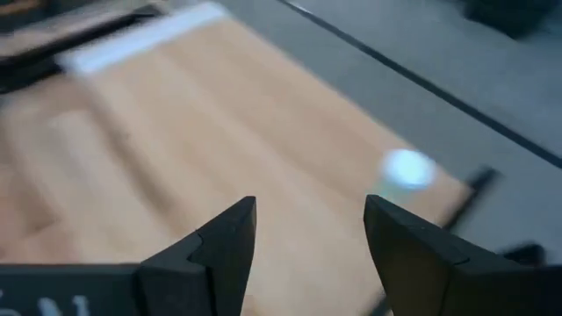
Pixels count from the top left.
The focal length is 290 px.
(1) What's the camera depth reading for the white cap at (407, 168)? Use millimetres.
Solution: 256 mm
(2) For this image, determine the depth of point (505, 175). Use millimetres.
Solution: 1427 mm
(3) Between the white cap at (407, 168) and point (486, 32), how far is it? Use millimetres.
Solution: 2516 mm
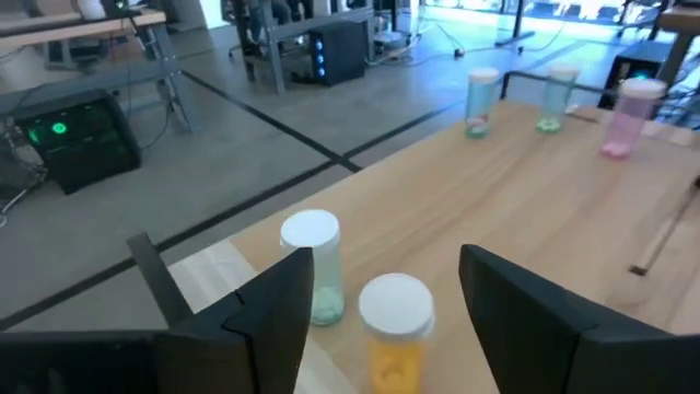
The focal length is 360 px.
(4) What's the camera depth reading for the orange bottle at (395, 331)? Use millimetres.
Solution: 119 mm
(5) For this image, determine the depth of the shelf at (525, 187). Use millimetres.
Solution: 278 mm
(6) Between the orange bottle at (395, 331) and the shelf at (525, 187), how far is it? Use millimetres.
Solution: 208 mm
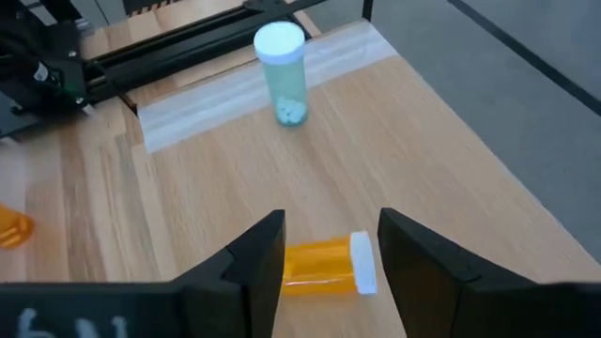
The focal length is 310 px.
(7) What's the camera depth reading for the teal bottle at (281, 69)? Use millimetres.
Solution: 164 mm
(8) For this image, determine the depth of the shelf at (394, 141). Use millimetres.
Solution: 194 mm
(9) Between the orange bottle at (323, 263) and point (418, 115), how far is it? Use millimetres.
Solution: 119 mm
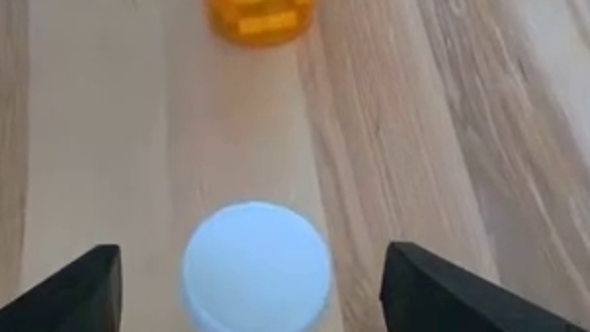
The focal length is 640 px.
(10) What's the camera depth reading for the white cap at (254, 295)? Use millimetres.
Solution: 110 mm
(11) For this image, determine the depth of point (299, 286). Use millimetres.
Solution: 111 mm
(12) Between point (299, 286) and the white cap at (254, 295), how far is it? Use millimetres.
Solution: 8 mm
